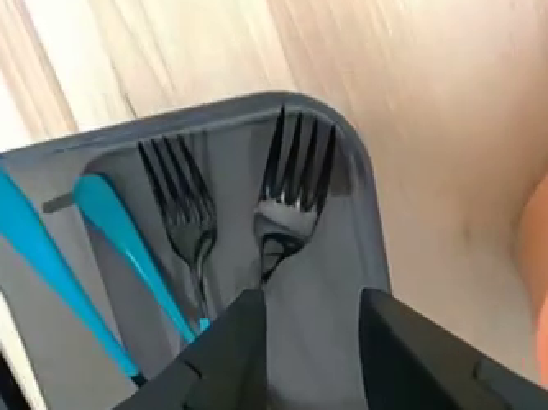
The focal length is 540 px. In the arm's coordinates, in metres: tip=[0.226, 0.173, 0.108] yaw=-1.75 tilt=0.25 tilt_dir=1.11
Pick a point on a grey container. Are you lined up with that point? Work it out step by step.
Grey container: at (348, 218)
Spot straight below the gripper: (355, 196)
Error right in the image ≈ -0.001 m
Error up in the image ≈ -0.009 m
Image right, in the arm's axes = (cos(yaw), sin(yaw)) = (cos(-1.75), sin(-1.75)) = (-0.178, -0.984)
Image up, in the arm's axes = (-sin(yaw), cos(yaw)) = (0.984, -0.178)
Move = error right × image right + error up × image up = -0.001 × (-0.178, -0.984) + (-0.009) × (0.984, -0.178) = (-0.009, 0.003) m
Target = tip + move = (0.226, 0.173) + (-0.009, 0.003) = (0.217, 0.176) m
Distance to move = √((-0.009)² + 0.003²) = 0.009 m
Lined up (within 0.02 m)? 0.009 < 0.02, so yes
